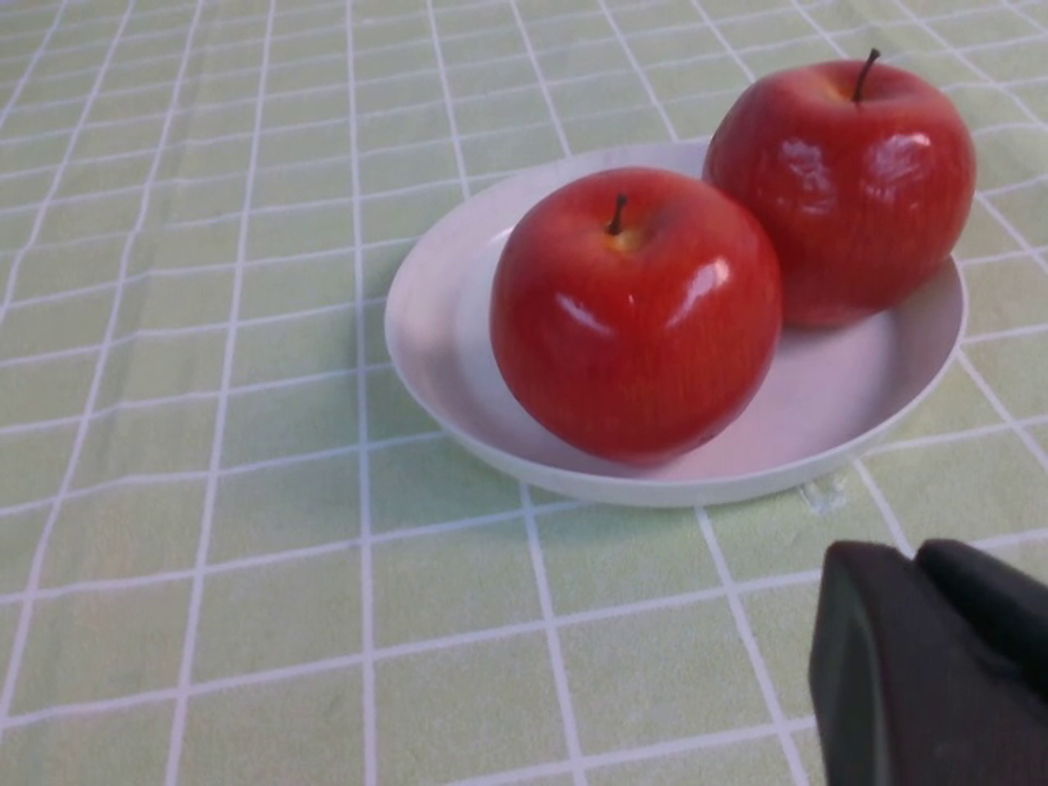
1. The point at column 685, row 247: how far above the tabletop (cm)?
7 cm
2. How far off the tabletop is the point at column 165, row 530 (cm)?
0 cm
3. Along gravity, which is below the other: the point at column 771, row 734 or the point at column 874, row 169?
the point at column 771, row 734
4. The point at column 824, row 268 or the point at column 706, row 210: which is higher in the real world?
the point at column 706, row 210
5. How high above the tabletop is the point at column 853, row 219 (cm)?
6 cm
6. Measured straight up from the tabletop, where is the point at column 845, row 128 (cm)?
8 cm
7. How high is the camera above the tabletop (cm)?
22 cm
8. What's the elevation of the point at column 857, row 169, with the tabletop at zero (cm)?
7 cm
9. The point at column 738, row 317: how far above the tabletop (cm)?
6 cm
